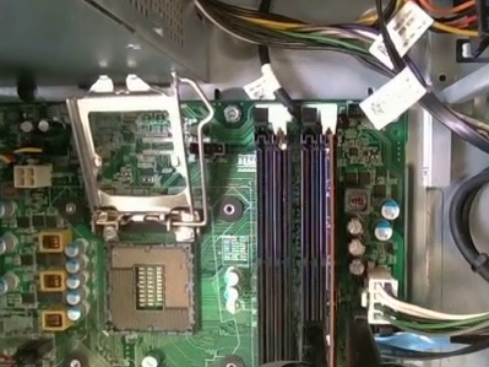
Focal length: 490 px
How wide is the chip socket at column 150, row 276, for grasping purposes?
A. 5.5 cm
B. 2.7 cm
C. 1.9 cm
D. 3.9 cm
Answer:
D
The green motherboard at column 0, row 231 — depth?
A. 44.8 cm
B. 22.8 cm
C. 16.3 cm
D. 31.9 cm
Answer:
B
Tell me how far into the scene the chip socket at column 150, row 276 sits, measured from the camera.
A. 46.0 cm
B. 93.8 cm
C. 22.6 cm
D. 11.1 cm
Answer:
C
